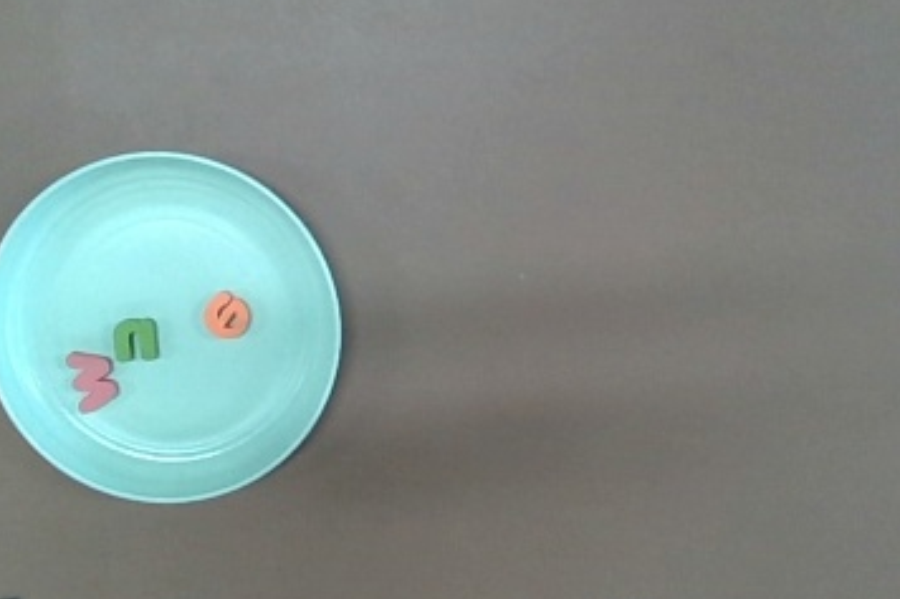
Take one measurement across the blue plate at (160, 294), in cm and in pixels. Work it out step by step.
Actual size ≈ 19.8 cm
Opposite edges: (161, 152), (161, 501)
Size in the image = 501 - 152 = 349 px
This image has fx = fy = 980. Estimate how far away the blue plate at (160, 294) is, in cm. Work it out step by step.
Distance from the camera = focal length × actual size / size in the image = 980 × 19.8 / 349 = 55.6 cm
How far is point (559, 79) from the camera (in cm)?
54.8
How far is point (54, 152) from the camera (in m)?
0.553
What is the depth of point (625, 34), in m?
0.544
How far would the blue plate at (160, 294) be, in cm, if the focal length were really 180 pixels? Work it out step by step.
Distance from the camera = focal length × actual size / size in the image = 180 × 19.8 / 349 = 10.2 cm
